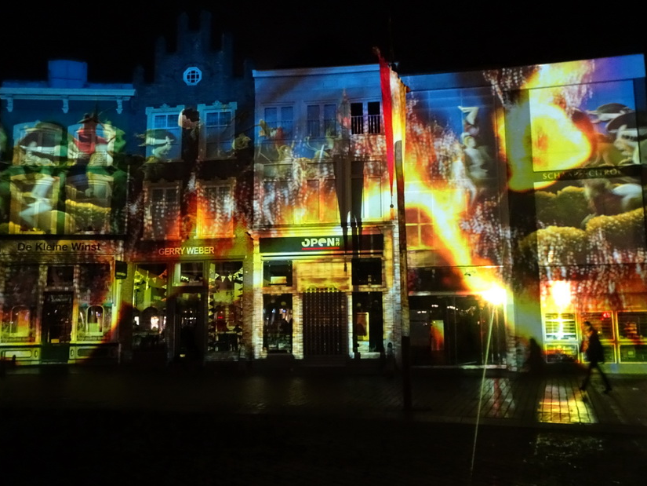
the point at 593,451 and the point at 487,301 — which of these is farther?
the point at 487,301

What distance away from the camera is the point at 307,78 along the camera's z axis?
80.5ft

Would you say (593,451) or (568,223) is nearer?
(593,451)

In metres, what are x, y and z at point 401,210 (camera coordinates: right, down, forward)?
(1.74, -0.73, 13.43)

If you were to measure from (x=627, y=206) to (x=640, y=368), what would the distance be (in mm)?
5631

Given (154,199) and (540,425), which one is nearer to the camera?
(540,425)

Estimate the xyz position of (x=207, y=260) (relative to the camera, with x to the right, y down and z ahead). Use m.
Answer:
(-4.67, 0.70, 24.56)

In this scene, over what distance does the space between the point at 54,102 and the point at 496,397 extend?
21.6 metres

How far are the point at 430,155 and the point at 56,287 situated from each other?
1593cm

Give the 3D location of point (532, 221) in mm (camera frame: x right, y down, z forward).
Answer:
(7613, -797, 21848)

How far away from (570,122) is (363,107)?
7.82 metres

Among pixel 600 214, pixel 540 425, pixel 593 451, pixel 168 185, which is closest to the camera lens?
pixel 593 451

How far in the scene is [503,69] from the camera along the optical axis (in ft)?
74.9

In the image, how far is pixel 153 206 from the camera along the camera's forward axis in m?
25.3

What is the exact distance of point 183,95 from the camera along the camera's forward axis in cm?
2580

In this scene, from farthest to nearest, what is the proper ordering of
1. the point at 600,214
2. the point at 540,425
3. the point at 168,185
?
the point at 168,185, the point at 600,214, the point at 540,425

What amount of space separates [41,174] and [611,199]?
22.4 meters

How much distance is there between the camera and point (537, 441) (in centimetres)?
953

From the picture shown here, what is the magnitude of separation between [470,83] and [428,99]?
1653mm

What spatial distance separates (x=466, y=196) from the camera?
893 inches

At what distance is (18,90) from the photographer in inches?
1013

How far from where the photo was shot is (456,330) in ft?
72.9

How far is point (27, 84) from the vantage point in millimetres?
25921
